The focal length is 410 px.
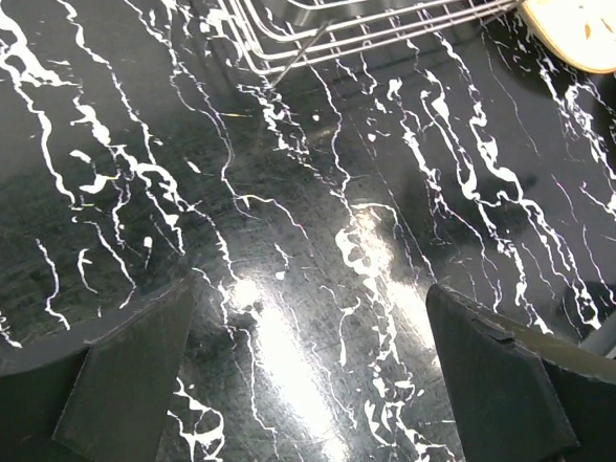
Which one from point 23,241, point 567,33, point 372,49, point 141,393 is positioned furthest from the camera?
point 567,33

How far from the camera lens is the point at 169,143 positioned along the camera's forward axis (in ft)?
0.917

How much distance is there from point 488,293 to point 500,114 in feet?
0.562

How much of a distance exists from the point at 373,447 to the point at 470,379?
21.1cm

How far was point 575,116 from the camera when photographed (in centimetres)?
42.0

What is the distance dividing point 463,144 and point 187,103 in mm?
236

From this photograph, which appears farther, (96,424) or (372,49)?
(372,49)

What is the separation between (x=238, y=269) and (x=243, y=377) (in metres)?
0.072

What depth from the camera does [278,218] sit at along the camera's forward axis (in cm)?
29.5

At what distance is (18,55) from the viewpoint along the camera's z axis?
25.9 centimetres

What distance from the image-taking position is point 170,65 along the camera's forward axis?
0.289 m

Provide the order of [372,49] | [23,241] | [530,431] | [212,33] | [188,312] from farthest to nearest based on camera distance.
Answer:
[372,49], [212,33], [23,241], [188,312], [530,431]

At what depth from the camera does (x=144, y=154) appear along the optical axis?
0.273 metres

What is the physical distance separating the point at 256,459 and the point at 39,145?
241 mm

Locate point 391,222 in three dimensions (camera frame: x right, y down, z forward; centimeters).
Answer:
(6.6, -0.7, 32.5)

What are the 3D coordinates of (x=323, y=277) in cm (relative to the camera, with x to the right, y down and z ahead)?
(1.1, 3.4, 29.8)

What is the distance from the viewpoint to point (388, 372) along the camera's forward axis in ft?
0.988

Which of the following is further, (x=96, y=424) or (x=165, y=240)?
(x=165, y=240)

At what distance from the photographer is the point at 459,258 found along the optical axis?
340mm

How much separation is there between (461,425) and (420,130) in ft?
0.916

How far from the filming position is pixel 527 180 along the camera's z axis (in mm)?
381

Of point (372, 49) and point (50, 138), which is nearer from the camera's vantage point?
point (50, 138)

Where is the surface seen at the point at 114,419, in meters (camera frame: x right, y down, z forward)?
(-0.044, 0.043, 0.091)
